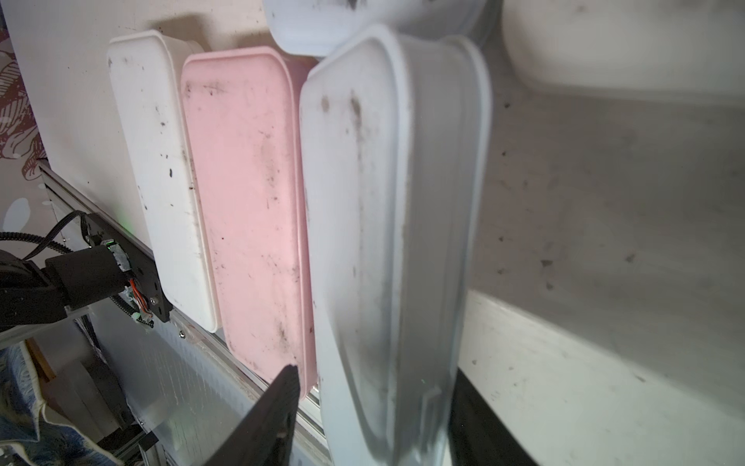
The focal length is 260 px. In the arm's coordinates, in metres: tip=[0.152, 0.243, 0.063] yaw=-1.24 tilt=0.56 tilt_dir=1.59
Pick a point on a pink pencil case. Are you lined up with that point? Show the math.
Pink pencil case: pixel (239, 86)
Where the gripper would land: (423, 304)
Error right in the picture ≈ -0.086 m
Error up in the picture ≈ 0.100 m
Picture right, in the arm's axes = (cos(yaw), sin(yaw)) = (cos(-1.24), sin(-1.24)) = (0.325, -0.946)
Picture up, in the arm's axes = (-sin(yaw), cos(yaw)) = (0.946, 0.325)
Move = error right × picture right + error up × picture up = -0.086 × (0.325, -0.946) + 0.100 × (0.946, 0.325) = (0.067, 0.114) m
Goal = tip + move = (0.152, 0.243) + (0.067, 0.114) = (0.219, 0.357) m
Length of the move = √(0.067² + 0.114²) = 0.132 m
Lined up (within 0.02 m)? 0.132 ≥ 0.02, so no
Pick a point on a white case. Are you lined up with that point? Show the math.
White case: pixel (146, 55)
Where the gripper would land: (423, 304)
Error right in the picture ≈ -0.167 m
Error up in the picture ≈ 0.122 m
Picture right, in the arm's axes = (cos(yaw), sin(yaw)) = (cos(-1.24), sin(-1.24)) = (0.325, -0.946)
Picture up, in the arm's axes = (-sin(yaw), cos(yaw)) = (0.946, 0.325)
Move = error right × picture right + error up × picture up = -0.167 × (0.325, -0.946) + 0.122 × (0.946, 0.325) = (0.061, 0.198) m
Goal = tip + move = (0.152, 0.243) + (0.061, 0.198) = (0.213, 0.441) m
Length of the move = √(0.061² + 0.198²) = 0.207 m
Lined up (within 0.02 m)? 0.207 ≥ 0.02, so no
